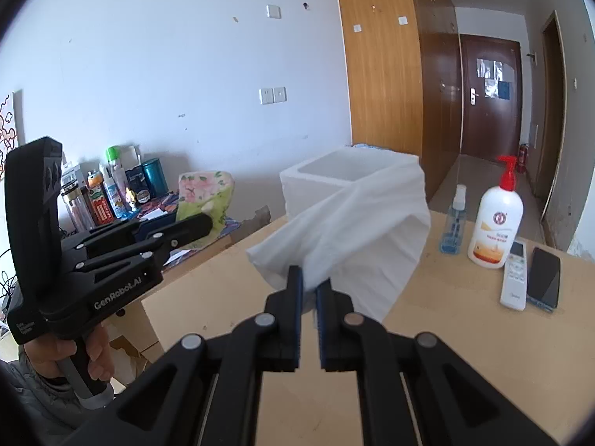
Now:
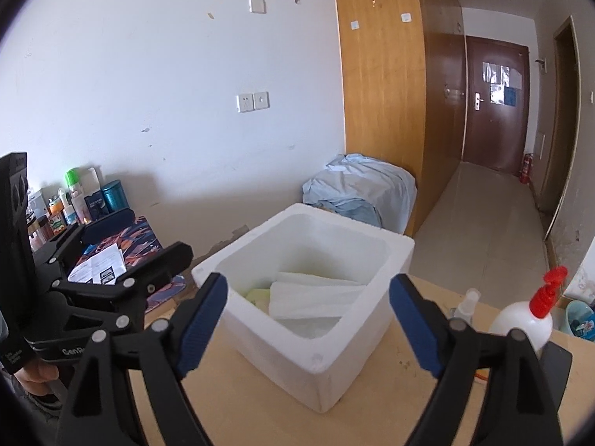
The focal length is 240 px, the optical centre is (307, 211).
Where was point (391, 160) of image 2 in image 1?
[394, 148]
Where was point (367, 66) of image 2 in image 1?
[370, 65]
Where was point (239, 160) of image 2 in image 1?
[261, 146]
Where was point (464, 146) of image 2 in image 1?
[461, 139]
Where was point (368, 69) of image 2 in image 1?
[370, 67]
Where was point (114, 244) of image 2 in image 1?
[157, 209]
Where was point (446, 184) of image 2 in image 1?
[446, 174]
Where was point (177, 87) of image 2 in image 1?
[209, 80]
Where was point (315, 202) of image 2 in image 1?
hidden
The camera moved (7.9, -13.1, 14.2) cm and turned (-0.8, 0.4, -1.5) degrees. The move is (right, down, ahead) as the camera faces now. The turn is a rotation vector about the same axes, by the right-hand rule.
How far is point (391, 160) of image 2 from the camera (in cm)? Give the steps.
Same point in image 1: (394, 148)
Lens distortion: too large to triangulate
Estimated depth: about 151.9 cm
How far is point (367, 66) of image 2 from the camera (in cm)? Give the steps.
Same point in image 1: (370, 65)
Lens distortion: too large to triangulate
Estimated depth: about 131.0 cm
